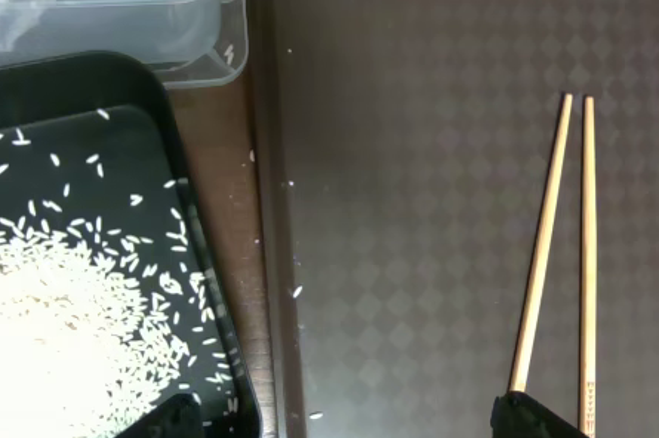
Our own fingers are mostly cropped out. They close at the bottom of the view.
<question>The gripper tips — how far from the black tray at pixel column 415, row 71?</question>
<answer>21.7 cm</answer>
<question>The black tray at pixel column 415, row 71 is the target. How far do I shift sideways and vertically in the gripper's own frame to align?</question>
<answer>4.0 cm to the right, then 4.3 cm up</answer>
